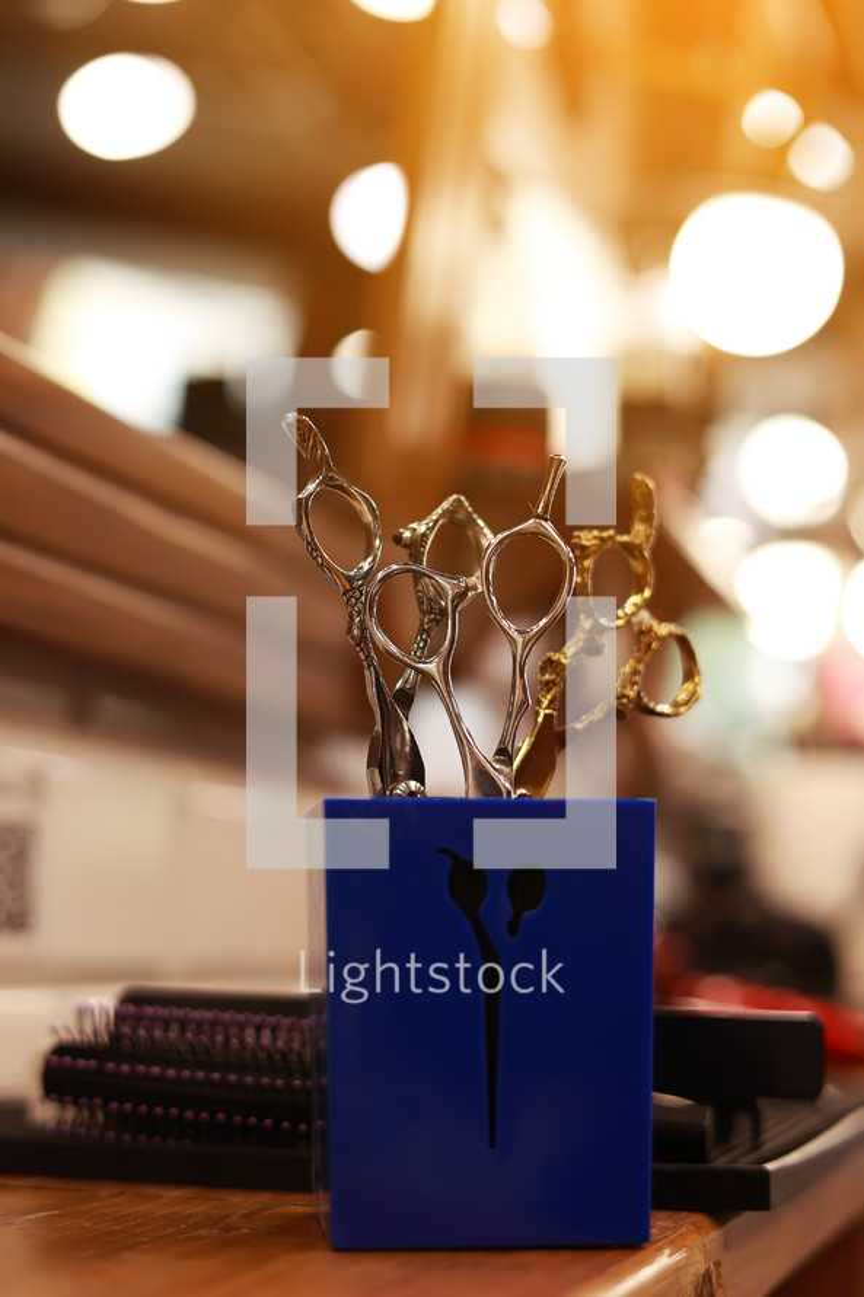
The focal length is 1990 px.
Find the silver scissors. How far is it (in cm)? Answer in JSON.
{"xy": [353, 586], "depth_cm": 47.2}
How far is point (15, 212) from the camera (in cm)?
70.8
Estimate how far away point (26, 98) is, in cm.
71.6
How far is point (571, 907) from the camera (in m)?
0.45
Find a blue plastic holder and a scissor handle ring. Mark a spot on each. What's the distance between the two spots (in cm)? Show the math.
Blue plastic holder: at (477, 1047), depth ≈ 44.7 cm
Scissor handle ring: at (563, 589), depth ≈ 47.7 cm
Gap across the image ≈ 10.6 cm
Depth gap = 47.7 − 44.7 = 3.0 cm
Distance = √(gap across the image² + depth gap²) = √(10.6² + 3.0²) = 11.0 cm
